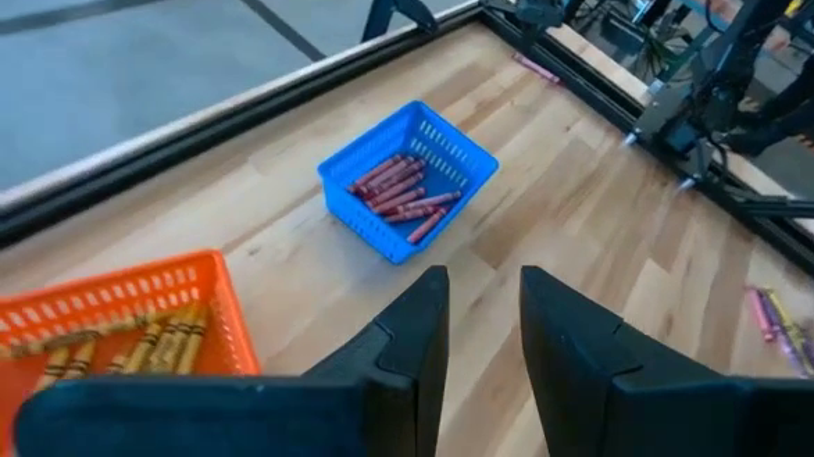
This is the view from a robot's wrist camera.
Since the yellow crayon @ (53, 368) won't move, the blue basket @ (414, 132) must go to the left in the image to meet it.
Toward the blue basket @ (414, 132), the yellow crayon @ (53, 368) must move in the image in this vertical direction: up.
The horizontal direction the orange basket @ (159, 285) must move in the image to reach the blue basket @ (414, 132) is right.
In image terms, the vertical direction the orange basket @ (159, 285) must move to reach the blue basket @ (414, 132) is up.
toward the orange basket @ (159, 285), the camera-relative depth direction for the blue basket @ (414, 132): closer
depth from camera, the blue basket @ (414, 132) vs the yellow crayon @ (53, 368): farther
